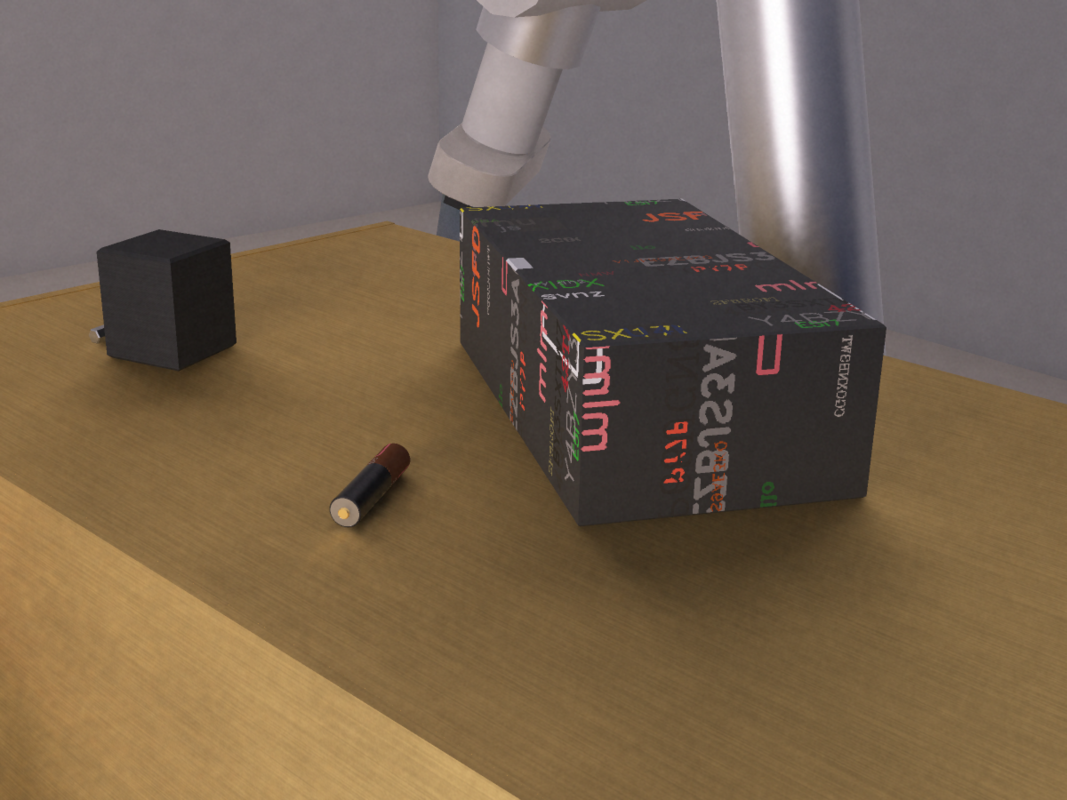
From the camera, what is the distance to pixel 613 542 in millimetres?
407

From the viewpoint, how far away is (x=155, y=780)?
421 mm

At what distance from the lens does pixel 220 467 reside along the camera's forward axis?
454 mm

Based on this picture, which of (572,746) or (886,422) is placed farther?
(886,422)

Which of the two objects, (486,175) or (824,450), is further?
(486,175)

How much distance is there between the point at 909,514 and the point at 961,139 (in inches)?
122.09

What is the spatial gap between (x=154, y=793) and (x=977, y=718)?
0.252m

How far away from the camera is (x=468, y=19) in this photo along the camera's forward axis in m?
4.568

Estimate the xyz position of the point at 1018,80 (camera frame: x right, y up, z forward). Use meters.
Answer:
(1.141, 0.752, 3.164)

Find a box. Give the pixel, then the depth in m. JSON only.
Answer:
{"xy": [666, 360], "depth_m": 0.403}

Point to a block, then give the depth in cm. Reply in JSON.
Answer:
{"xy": [167, 299], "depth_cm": 52.8}

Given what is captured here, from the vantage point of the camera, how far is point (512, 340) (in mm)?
482

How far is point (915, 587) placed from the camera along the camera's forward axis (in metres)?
0.385

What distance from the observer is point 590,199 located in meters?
4.327

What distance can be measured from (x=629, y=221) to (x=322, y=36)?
407.8 cm

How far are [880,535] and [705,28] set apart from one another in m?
3.598

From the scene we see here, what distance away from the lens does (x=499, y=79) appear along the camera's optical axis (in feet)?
2.728

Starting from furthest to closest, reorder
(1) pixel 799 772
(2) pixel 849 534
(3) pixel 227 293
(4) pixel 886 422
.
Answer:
(3) pixel 227 293 > (4) pixel 886 422 > (2) pixel 849 534 > (1) pixel 799 772

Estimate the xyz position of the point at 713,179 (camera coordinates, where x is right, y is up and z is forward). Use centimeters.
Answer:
(52.6, 64.5, 392.6)
